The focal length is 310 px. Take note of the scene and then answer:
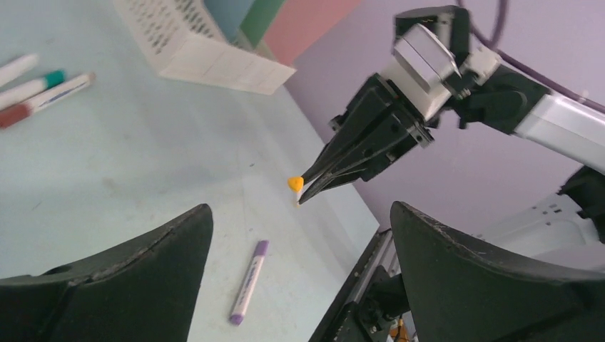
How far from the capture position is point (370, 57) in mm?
798

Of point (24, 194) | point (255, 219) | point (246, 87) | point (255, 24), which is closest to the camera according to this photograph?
point (24, 194)

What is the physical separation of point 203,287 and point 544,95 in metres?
0.40

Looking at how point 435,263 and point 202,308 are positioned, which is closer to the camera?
point 435,263

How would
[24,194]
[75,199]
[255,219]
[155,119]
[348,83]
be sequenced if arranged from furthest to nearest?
[348,83], [255,219], [155,119], [75,199], [24,194]

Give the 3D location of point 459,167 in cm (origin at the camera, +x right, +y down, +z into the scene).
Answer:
(38.5, -1.1, 75.4)

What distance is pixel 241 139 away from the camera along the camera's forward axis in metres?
0.53

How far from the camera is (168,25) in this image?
43.3cm

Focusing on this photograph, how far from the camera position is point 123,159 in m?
0.33

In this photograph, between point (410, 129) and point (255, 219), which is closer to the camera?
point (410, 129)

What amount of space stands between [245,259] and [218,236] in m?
0.04

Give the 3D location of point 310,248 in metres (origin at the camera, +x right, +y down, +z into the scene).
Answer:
(0.011, 0.126, 0.509)

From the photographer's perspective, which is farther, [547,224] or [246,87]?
[246,87]

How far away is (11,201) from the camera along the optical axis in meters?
0.23

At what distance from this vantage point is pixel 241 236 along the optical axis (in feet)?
1.31

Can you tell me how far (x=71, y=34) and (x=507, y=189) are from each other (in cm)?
86.6

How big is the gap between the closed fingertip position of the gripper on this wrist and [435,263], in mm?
68

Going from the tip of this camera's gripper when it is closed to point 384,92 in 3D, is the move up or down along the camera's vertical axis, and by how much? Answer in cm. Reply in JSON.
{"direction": "up", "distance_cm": 8.6}

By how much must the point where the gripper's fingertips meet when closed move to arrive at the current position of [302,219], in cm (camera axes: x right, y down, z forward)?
(-0.1, 6.5, 39.0)

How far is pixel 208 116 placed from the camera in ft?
1.63

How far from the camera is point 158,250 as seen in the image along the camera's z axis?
3.71 inches

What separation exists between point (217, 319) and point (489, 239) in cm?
39.9

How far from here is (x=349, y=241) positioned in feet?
2.06

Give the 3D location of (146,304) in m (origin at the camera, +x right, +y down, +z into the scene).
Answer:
(-0.045, 0.038, 0.087)

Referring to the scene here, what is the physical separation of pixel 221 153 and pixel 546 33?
712 millimetres

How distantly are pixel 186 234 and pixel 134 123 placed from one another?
1.014 feet

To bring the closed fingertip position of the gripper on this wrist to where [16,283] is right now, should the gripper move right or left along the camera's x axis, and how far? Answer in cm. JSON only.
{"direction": "left", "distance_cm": 4.5}
